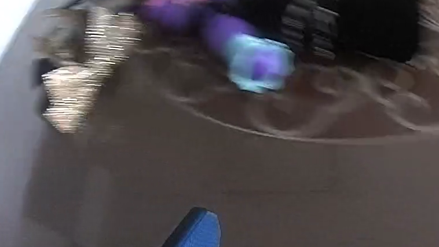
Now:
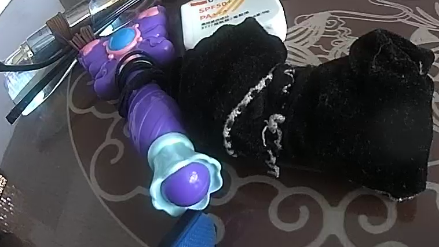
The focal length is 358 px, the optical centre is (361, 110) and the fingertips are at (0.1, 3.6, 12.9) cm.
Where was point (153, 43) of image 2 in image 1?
out of view
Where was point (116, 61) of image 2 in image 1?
[185, 4]
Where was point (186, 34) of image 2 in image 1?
out of view
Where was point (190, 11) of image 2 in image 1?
out of view
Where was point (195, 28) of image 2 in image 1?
out of view
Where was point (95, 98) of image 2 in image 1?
[158, 40]
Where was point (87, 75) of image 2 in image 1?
[149, 23]
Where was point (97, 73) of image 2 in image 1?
[166, 15]
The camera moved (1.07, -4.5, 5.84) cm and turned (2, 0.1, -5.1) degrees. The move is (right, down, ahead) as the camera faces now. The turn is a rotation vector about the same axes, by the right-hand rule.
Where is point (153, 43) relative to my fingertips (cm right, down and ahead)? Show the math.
In image 1: out of view, so can't triangulate
Depth by eye ~ 14.7 cm
Right of the camera ~ -9.9 cm
Down from the camera ~ -3.2 cm
From the fingertips = (right, down, depth) - fingertips = (-9.9, -3.2, 14.7) - (0.1, 3.6, 12.9) = (-10.0, -6.8, 1.8) cm
Between the fingers? no
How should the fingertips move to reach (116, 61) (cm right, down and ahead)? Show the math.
In image 1: (185, 4)
Lens distortion: too large to triangulate
Depth by eye ~ 13.8 cm
Right of the camera ~ -11.5 cm
Down from the camera ~ -2.3 cm
From the fingertips = (right, down, depth) - fingertips = (-11.5, -2.3, 13.8) - (0.1, 3.6, 12.9) = (-11.6, -5.9, 0.9) cm
Between the fingers? no
